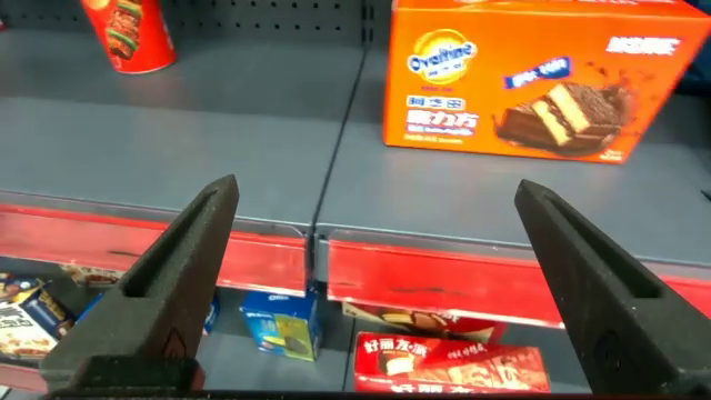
Operator: Report the depth value at the orange cardboard box seen at (533,77).
Robot: ~22.2 centimeters.
Operator: Looking at this photo, is point (256,372) or point (443,118) farther from where the picture was taken?
Robot: Point (256,372).
Operator: How far from the camera would you say point (522,103) is?
Robot: ~23.4 centimeters.
Operator: Roughly how far is point (453,272) from the orange cardboard box seen at (533,77) in the actual scene?
Robot: ~12.9 centimeters.
